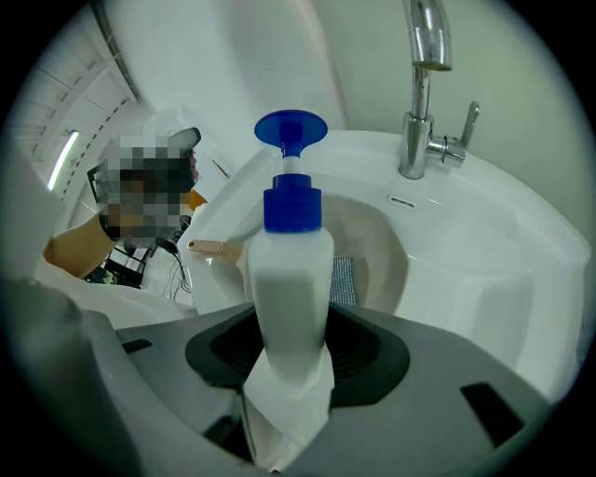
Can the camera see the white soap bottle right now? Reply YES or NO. YES
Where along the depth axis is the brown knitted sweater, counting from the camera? I can't tell, because I don't see any brown knitted sweater.
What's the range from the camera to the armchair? No armchair in view, so I can't say.
